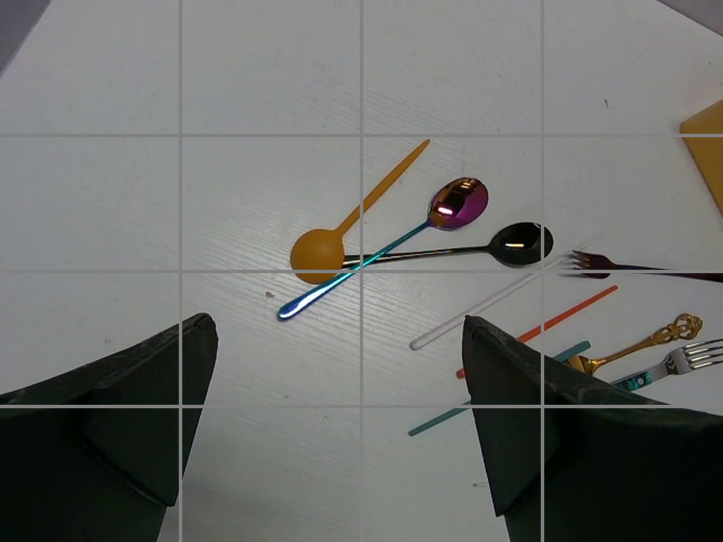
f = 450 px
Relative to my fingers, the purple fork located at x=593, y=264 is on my right.
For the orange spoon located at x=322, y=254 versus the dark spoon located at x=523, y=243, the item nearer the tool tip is the orange spoon.
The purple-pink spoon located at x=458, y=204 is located 26cm from the end effector's fingertips.
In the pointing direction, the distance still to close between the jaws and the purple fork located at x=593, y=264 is 19cm.
